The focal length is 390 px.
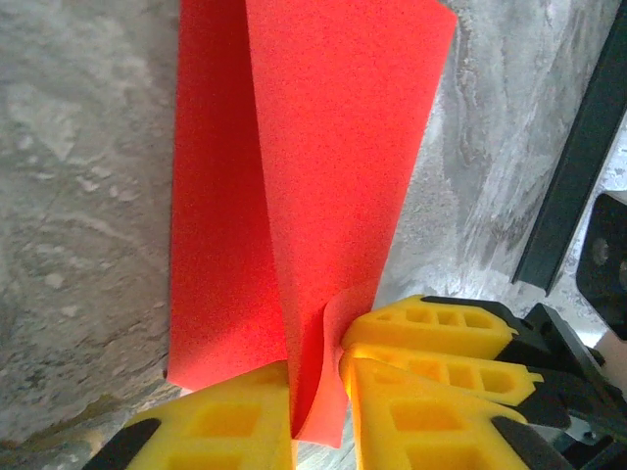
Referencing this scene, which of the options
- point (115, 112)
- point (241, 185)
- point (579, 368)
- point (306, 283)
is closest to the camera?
point (115, 112)

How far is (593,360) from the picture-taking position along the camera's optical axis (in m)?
0.146

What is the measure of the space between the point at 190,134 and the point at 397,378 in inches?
2.49

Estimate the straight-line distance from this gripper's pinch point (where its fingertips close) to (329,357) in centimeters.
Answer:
3.3

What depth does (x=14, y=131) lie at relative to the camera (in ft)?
0.174

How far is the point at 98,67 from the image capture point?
58mm

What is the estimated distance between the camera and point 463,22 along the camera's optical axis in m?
0.145

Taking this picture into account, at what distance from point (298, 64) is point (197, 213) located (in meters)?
0.042

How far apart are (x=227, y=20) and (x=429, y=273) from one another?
7.03 inches

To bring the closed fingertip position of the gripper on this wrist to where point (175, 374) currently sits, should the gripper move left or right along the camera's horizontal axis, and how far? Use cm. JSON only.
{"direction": "left", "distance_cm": 3.5}

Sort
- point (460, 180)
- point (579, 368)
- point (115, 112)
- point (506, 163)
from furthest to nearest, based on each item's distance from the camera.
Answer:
point (506, 163) → point (460, 180) → point (579, 368) → point (115, 112)

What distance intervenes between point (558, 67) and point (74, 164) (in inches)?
13.38

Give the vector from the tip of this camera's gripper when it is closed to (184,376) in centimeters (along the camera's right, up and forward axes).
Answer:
(-3.4, 0.1, 0.1)

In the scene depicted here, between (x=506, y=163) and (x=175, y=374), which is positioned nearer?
(x=175, y=374)

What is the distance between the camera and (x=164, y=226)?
0.251 feet

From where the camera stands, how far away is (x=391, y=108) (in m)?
0.119

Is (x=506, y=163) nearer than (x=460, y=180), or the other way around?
(x=460, y=180)

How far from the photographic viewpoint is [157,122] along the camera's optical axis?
2.68 inches

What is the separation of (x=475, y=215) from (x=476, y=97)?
9.2 centimetres

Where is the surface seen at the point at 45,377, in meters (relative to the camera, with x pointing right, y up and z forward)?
(-0.049, -0.025, 0.068)

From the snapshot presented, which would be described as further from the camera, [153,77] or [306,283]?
[306,283]

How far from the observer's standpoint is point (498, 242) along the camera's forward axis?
1.111ft

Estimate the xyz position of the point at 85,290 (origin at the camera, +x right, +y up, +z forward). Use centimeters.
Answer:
(-4.2, -1.0, 6.8)

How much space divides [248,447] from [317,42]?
85 millimetres

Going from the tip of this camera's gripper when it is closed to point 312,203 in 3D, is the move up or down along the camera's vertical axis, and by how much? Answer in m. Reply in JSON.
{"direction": "up", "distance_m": 0.044}

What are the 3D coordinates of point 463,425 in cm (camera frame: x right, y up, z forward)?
(2.3, -3.1, 6.1)

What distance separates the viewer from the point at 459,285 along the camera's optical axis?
11.16 inches
